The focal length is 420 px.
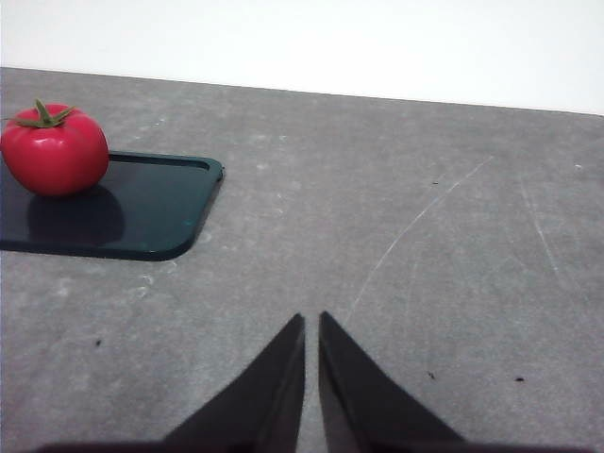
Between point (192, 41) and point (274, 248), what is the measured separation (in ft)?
1.521

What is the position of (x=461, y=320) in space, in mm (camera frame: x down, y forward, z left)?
(64, 287, -102)

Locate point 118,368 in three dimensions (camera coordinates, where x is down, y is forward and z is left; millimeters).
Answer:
(80, 237, 106)

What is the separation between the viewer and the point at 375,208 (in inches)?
15.83

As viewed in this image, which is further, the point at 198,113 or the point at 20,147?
the point at 198,113

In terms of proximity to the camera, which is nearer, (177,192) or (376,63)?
(177,192)

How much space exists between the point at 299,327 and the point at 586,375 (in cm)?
23.2

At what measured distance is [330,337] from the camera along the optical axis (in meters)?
0.103

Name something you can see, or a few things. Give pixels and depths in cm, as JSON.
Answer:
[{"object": "tomato", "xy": [55, 149], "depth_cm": 33.1}]

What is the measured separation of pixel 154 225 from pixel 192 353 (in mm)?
134

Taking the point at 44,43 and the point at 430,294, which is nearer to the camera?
the point at 430,294

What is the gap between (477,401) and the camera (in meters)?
0.236

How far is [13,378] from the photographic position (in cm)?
22.6

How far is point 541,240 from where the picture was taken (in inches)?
14.83

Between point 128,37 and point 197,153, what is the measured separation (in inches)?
12.56

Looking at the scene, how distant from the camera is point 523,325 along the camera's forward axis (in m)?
0.288

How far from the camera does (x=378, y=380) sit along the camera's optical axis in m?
0.083

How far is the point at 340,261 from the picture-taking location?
331 mm
